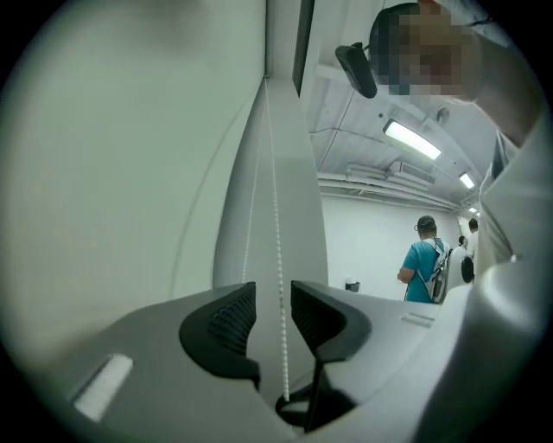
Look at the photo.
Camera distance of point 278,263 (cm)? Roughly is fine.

24 centimetres

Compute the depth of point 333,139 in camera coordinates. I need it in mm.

1548 millimetres

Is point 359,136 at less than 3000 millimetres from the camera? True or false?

True

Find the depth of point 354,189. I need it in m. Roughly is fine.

2.07 metres

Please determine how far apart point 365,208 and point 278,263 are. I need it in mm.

2599 millimetres

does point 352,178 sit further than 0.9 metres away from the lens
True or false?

True

